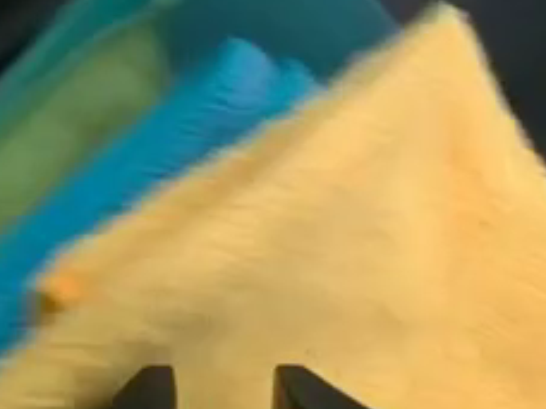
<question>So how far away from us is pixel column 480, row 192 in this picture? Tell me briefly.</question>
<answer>It's about 178 mm away.</answer>
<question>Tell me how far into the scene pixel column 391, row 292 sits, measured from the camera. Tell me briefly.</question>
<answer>It's about 155 mm away.</answer>
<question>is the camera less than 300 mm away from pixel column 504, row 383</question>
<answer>Yes.</answer>
